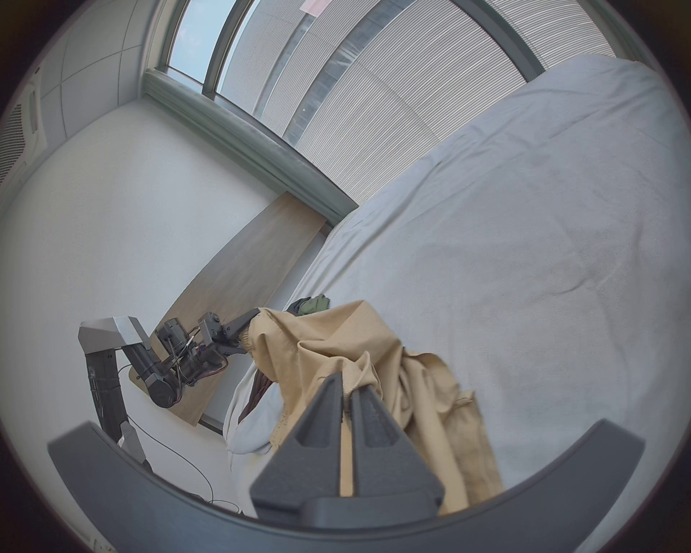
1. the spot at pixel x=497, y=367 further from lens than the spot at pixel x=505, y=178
No
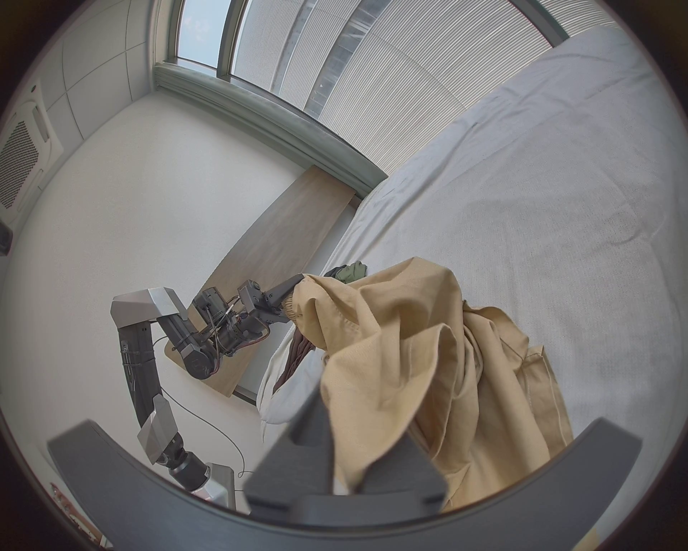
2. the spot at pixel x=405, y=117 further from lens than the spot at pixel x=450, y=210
Yes
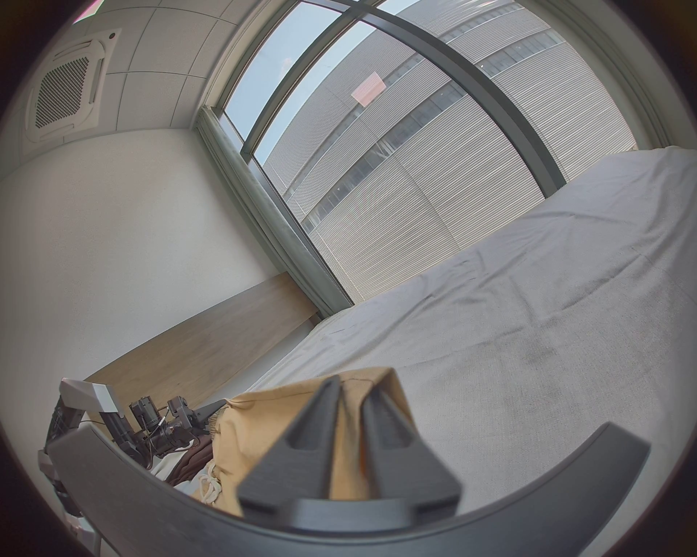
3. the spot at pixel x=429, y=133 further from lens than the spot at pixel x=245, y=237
No
